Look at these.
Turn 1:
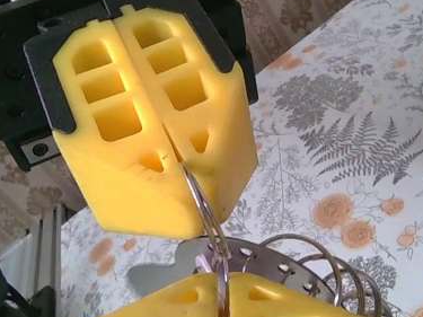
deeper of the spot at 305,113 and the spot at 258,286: the spot at 305,113
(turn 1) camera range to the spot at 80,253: 629 millimetres
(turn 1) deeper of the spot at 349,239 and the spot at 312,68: the spot at 312,68
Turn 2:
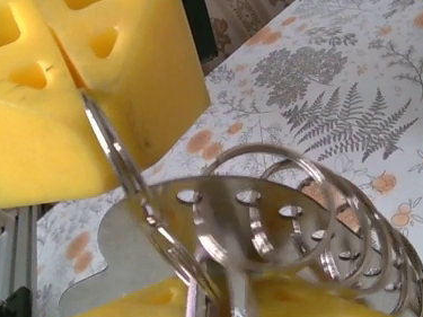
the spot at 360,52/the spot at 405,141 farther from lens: the spot at 360,52
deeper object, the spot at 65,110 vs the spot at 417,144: the spot at 417,144
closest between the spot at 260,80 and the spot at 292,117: the spot at 292,117
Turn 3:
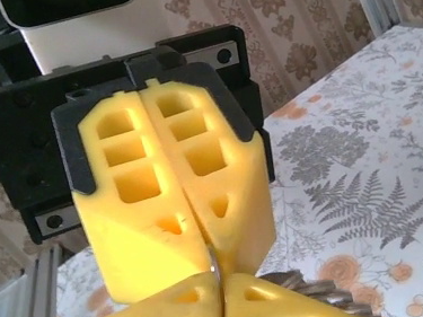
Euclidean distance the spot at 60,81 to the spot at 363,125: 500 millimetres
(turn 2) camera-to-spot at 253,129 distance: 515 millimetres
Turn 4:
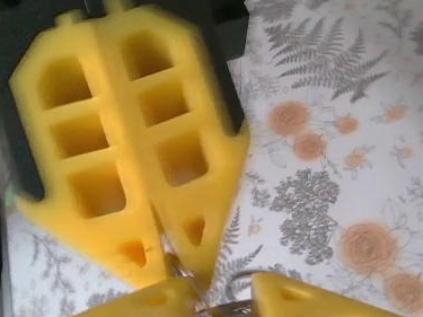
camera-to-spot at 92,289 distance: 410 millimetres
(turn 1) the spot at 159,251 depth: 529 millimetres
